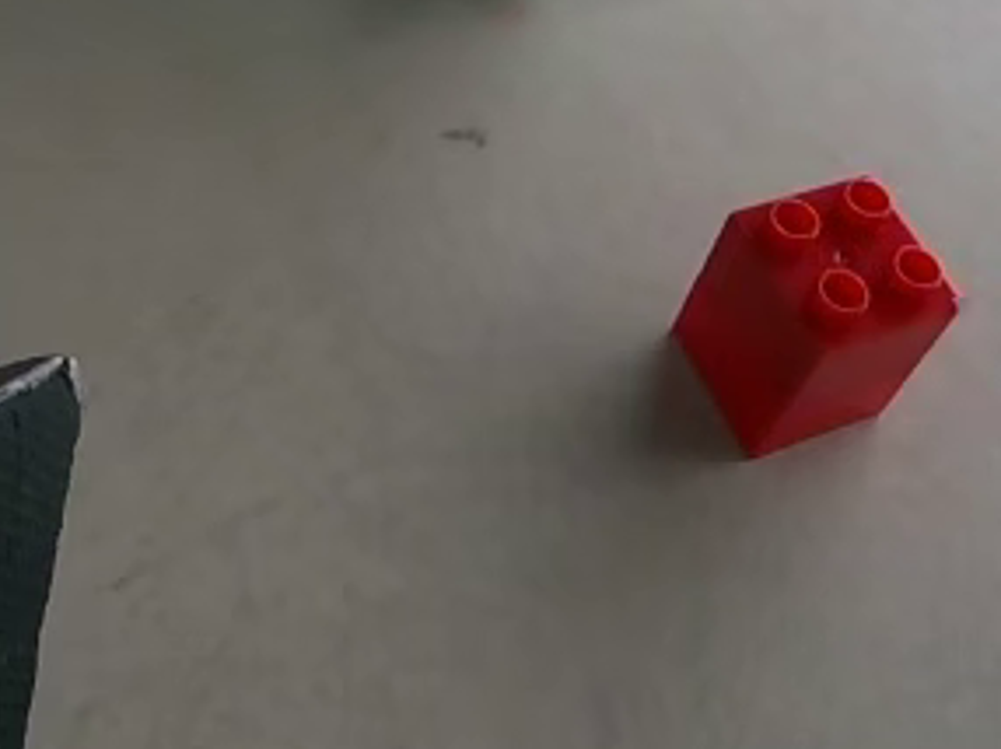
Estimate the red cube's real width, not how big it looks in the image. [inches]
About 1.8 inches.
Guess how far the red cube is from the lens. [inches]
The camera is 8.7 inches from the red cube.
